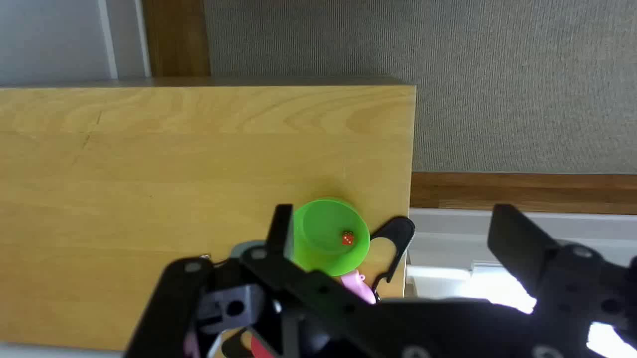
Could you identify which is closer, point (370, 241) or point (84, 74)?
point (370, 241)

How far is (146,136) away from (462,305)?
556 millimetres

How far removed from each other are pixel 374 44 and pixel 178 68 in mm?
713

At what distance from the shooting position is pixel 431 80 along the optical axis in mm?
1269

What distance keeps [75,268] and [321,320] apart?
72.2cm

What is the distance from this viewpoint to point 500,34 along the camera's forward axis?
1.198 m

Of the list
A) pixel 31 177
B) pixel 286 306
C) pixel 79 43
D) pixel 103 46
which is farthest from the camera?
pixel 103 46

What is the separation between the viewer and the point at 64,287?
66.1 centimetres

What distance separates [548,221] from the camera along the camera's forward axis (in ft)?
4.449

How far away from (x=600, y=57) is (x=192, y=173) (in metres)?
1.334

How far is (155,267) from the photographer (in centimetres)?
62.5

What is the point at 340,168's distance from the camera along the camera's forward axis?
53.4 cm

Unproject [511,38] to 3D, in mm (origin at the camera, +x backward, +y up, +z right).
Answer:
(-1198, 466, 625)

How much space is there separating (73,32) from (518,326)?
1236mm

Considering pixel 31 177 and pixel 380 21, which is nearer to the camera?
pixel 31 177

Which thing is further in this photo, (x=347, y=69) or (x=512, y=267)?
(x=347, y=69)

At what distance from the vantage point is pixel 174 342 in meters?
0.080

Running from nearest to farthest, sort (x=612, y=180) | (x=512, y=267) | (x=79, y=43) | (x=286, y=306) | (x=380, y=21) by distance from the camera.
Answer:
(x=286, y=306), (x=512, y=267), (x=79, y=43), (x=380, y=21), (x=612, y=180)

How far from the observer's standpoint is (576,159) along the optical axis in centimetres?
131.2

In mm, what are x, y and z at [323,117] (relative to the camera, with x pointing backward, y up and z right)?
(-515, 89, 3)

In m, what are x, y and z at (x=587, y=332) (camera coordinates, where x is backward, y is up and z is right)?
(-0.075, -0.031, 0.055)

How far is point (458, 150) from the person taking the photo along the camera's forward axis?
52.83 inches

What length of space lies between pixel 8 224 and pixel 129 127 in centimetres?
30.9
